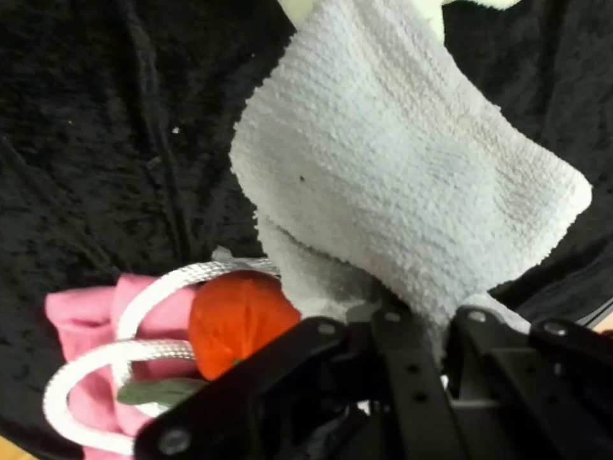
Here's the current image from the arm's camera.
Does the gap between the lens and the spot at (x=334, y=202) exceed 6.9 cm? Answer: yes
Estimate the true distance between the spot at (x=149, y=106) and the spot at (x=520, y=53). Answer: 25.6 cm
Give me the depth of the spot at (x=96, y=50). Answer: 31.5 cm
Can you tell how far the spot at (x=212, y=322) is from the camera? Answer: 29.5 cm
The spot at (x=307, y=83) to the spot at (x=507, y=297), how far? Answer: 30.7 cm
